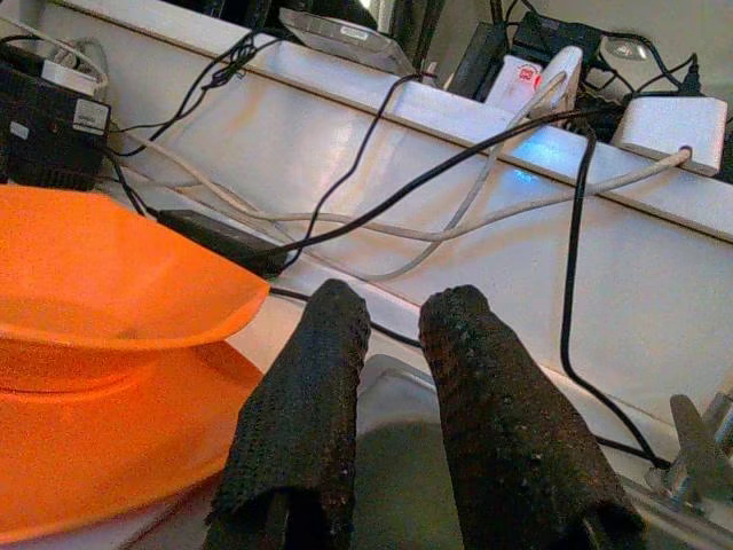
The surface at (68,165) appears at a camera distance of 50.3 centimeters.
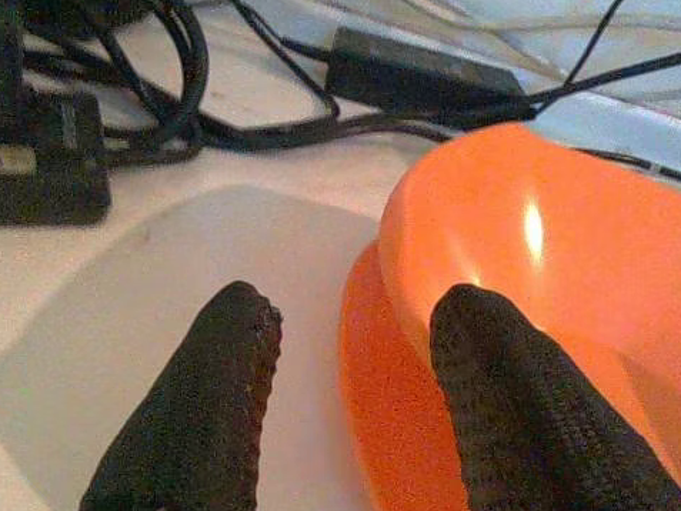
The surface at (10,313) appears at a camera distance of 17.4 centimeters.
